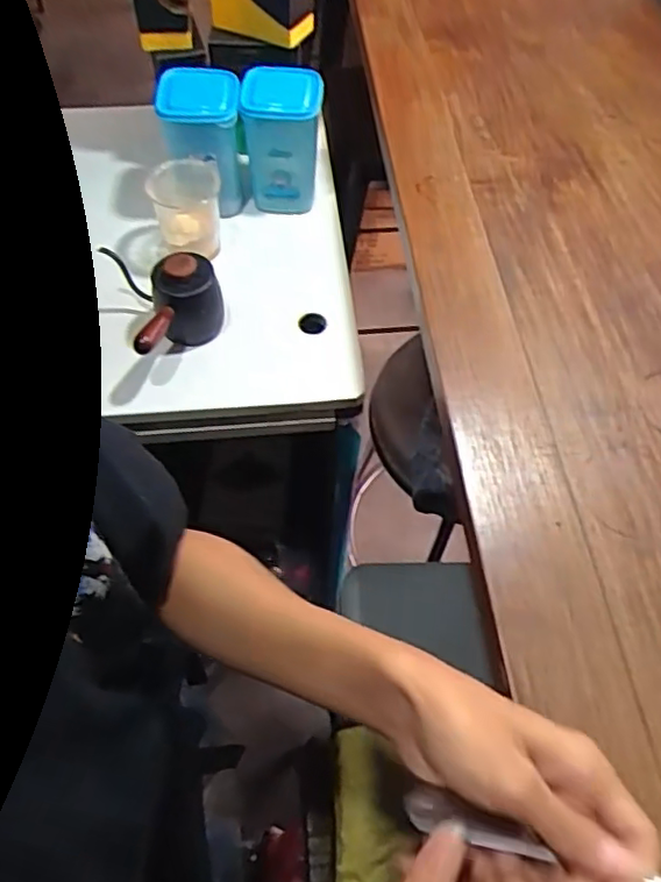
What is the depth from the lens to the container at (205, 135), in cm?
86.1
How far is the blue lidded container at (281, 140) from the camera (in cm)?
87.0
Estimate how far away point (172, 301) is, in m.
0.710
